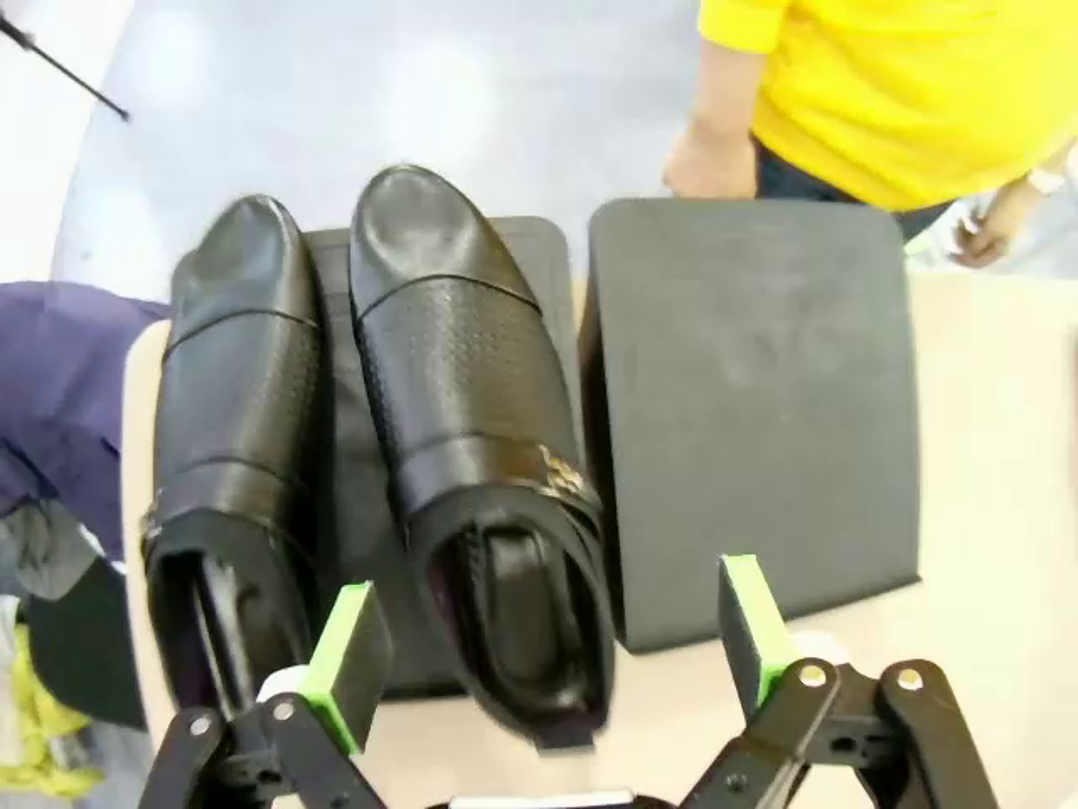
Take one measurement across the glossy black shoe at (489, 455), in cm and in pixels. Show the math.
Actual span ≈ 7.3 cm
Edges: (393, 482), (573, 432)
Span in the image = √((573 - 393)² + (482 - 432)²) = 187 px
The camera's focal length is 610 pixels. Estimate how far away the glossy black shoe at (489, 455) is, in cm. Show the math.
Depth = focal length · actual span / span in the image = 610 · 7.3 / 187 = 23.8 cm
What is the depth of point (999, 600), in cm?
41.8
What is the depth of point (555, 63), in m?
1.50
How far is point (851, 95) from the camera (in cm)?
45.6
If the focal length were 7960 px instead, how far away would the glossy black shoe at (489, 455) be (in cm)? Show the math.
Depth = focal length · actual span / span in the image = 7960 · 7.3 / 187 = 310.7 cm
